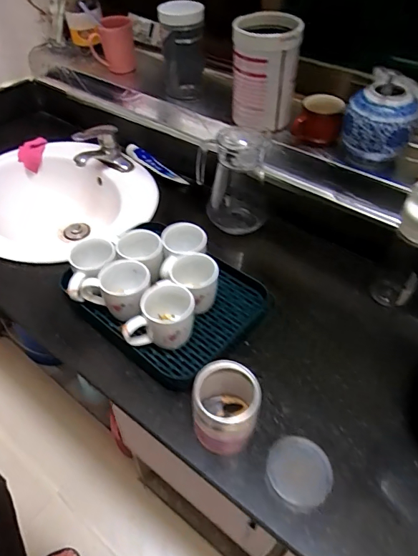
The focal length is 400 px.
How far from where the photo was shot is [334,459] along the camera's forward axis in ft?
1.815

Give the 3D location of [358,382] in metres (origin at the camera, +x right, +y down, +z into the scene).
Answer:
(0.238, 0.167, 0.636)

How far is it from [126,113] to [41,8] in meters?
0.375

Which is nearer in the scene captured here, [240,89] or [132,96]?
[240,89]

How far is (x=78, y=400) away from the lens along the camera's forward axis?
1.330 m

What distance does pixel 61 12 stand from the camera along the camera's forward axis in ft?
3.514

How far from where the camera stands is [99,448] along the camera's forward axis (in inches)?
47.67

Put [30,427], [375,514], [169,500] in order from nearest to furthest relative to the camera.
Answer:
[375,514] → [169,500] → [30,427]

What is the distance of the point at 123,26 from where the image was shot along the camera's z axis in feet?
3.169

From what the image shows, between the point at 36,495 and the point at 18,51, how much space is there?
4.037ft

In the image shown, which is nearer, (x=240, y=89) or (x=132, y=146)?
(x=240, y=89)

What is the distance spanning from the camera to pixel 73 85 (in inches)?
42.95

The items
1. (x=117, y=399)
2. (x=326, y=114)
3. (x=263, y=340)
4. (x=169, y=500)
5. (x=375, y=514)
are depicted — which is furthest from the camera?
(x=169, y=500)

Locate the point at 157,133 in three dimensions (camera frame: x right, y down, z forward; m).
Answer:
(-0.127, -0.356, 0.984)

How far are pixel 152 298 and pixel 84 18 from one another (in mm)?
765

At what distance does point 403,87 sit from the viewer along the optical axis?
0.676 meters

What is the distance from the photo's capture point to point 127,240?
0.715 metres

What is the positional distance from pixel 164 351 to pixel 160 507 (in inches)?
28.20

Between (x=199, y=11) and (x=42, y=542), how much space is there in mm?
1308

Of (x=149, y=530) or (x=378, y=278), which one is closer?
(x=378, y=278)

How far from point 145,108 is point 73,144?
0.225 meters

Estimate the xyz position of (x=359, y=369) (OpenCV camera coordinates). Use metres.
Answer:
(0.245, 0.149, 0.653)

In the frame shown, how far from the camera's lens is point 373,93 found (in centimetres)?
68.5
